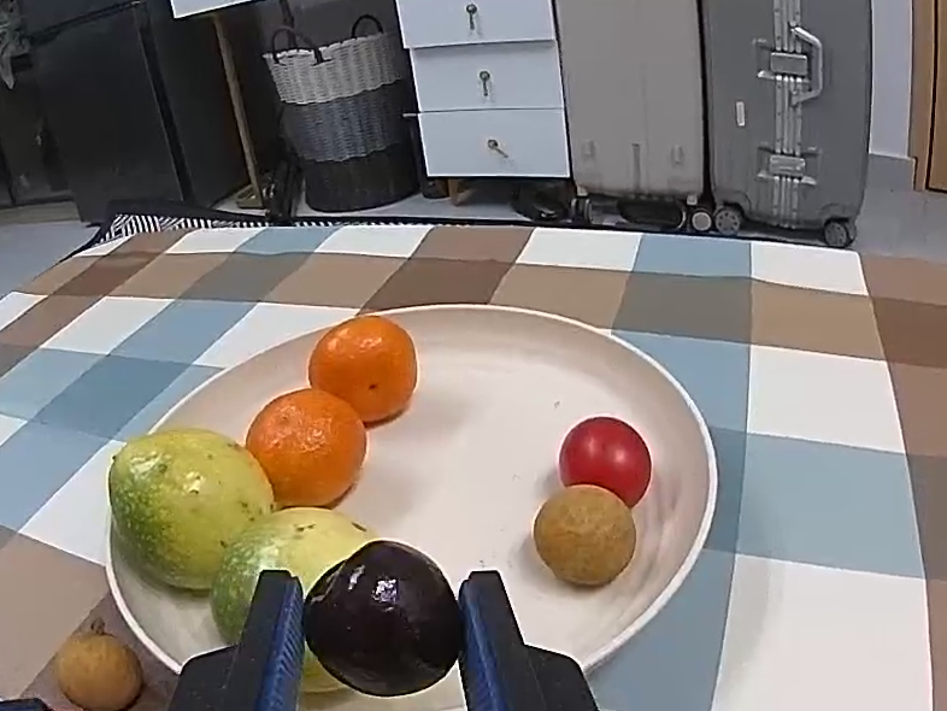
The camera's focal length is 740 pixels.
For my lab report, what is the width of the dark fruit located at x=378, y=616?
About 2.4 cm across.
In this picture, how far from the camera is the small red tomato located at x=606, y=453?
Looks like 21.2 cm.
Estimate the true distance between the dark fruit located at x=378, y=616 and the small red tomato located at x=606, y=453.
The distance is about 12.4 cm.
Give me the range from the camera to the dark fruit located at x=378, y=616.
Somewhere near 11.0 cm.
